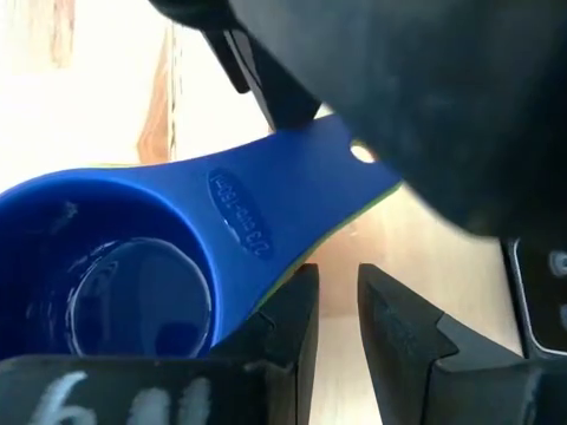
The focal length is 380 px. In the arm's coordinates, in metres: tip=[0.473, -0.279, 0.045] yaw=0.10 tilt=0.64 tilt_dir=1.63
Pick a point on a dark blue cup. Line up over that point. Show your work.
Dark blue cup: pixel (117, 260)
Going straight down, the gripper lands at: (329, 296)
Gap right in the image ~ -0.076 m
Gap up in the image ~ 0.011 m
Image right, in the arm's axes = (cos(yaw), sin(yaw)) = (cos(0.10), sin(0.10)) = (0.995, 0.100)
Image up, in the arm's axes = (-sin(yaw), cos(yaw)) = (-0.100, 0.995)
Move = gap right * image right + gap up * image up = -0.076 * (0.995, 0.100) + 0.011 * (-0.100, 0.995) = (-0.077, 0.003) m
Target = tip + move = (0.473, -0.279) + (-0.077, 0.003) = (0.396, -0.276) m
Distance to move = sqrt((-0.077)**2 + 0.003**2) = 0.077 m
Lined up to begin with (within 0.02 m)? 0.077 >= 0.02, so no
